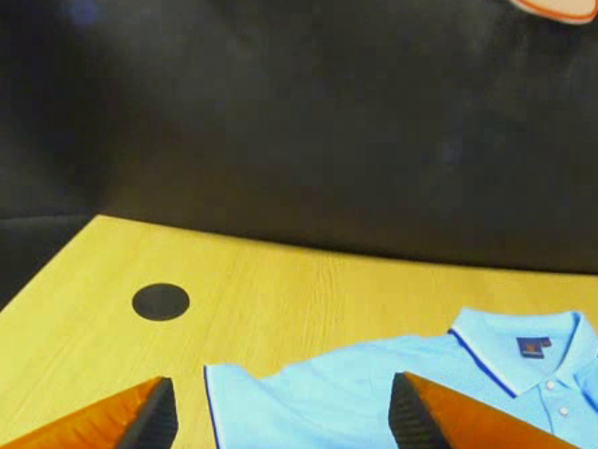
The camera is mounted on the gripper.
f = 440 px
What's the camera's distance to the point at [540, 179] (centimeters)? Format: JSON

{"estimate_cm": 39.4}

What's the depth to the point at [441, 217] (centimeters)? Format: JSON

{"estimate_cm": 43.0}

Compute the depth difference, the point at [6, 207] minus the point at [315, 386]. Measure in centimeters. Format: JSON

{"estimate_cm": 15.0}

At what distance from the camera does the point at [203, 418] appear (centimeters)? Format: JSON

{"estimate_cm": 25.4}

